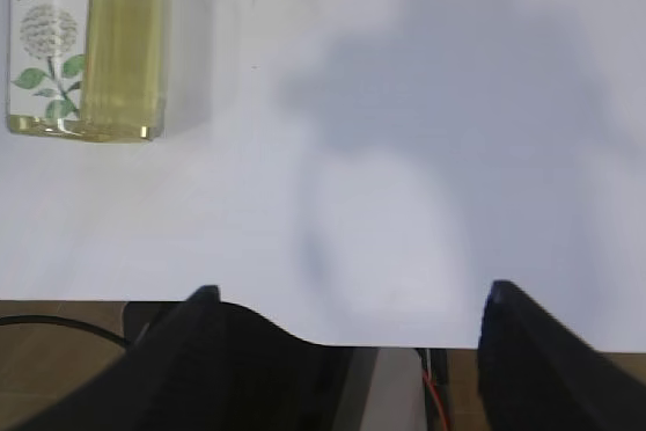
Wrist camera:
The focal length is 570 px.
Tell me whether the jaws would still fall short of the bottle near column 87, row 57 once pushed 75 millimetres along their axis. (Y/N)
Answer:
Y.
how far to strafe and how far to raise or lower to aim at the bottle near column 87, row 57
Answer:
Left by 118 millimetres; up by 15 millimetres.
